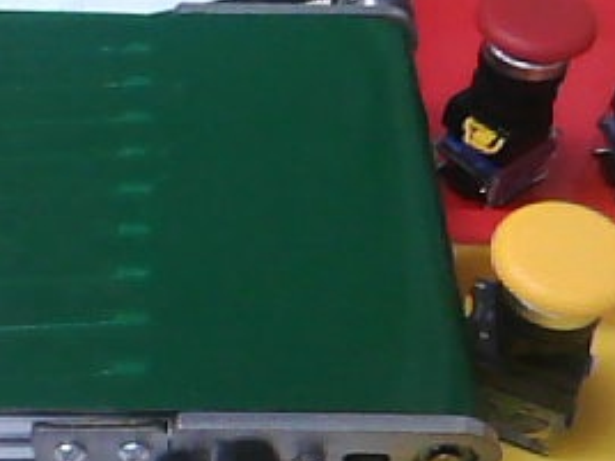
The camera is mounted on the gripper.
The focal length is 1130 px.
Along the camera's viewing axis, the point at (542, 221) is 31.1cm out.
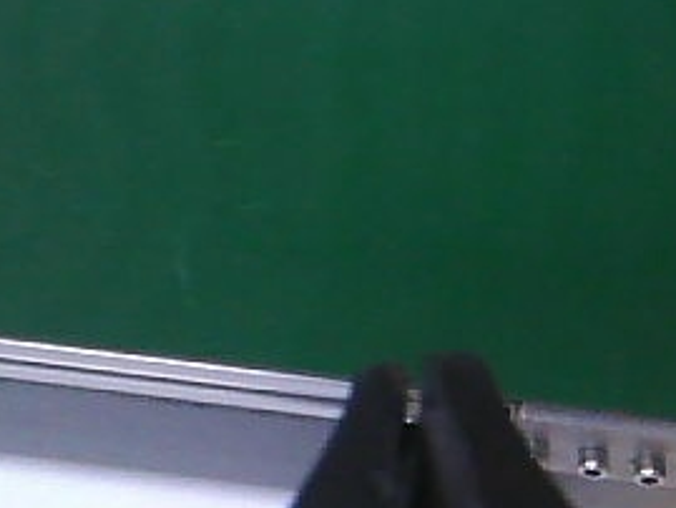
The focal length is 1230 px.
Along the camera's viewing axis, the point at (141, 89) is 35.6cm out.
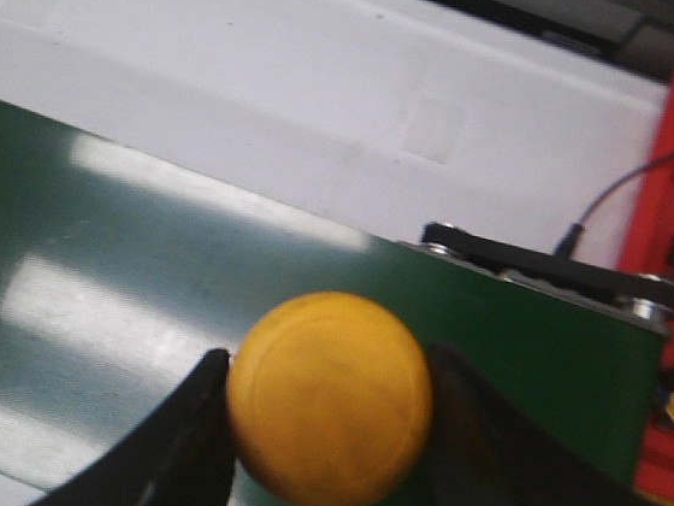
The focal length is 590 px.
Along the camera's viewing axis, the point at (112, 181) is 27.7cm out.
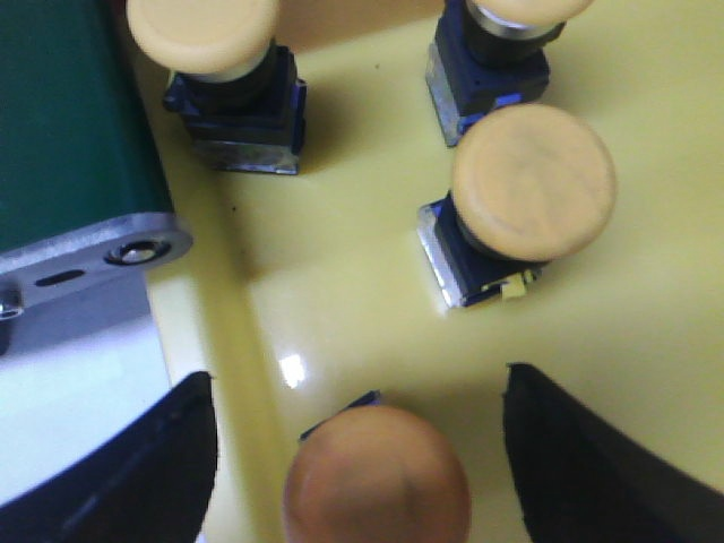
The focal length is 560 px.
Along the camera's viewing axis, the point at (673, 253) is 20.3cm out.
